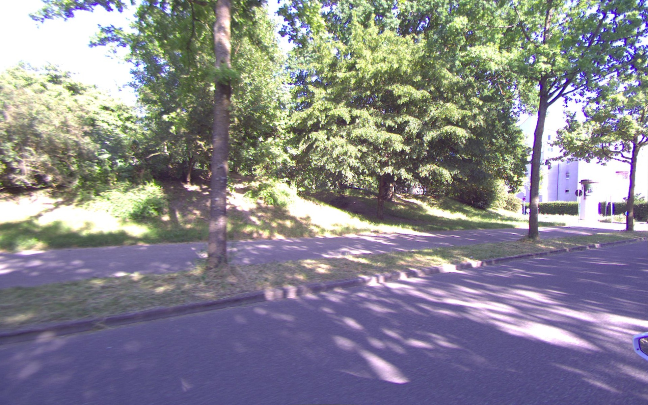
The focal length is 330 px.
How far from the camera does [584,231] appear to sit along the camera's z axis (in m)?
19.5

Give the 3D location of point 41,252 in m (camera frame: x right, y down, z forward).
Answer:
(-6.54, 1.05, 7.61)

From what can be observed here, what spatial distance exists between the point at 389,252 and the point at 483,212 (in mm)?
21522

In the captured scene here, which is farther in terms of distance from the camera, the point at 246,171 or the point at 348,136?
the point at 246,171

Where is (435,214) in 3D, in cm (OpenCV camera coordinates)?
(766, 67, 2333)

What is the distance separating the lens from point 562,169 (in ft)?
214

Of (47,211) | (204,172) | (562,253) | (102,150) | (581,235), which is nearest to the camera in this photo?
(47,211)

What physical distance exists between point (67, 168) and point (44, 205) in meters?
1.90

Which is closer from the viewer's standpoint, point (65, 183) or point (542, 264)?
point (542, 264)

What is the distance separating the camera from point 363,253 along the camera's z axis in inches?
356

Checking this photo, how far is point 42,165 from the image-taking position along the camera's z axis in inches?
413

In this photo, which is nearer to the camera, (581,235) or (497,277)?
(497,277)

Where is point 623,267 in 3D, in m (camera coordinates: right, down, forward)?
(7.63, 1.53, 8.54)

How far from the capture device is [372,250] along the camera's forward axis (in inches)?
383

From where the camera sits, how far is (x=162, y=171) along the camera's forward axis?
14473 mm

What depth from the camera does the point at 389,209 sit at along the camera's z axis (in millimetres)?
22288

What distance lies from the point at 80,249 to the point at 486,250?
36.9ft

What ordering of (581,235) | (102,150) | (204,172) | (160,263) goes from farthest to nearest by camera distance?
(581,235)
(204,172)
(102,150)
(160,263)

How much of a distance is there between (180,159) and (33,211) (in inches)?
198

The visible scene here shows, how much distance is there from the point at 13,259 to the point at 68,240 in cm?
179

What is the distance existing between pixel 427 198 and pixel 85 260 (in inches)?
1011

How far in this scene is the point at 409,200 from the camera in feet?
86.8

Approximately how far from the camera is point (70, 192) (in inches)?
454
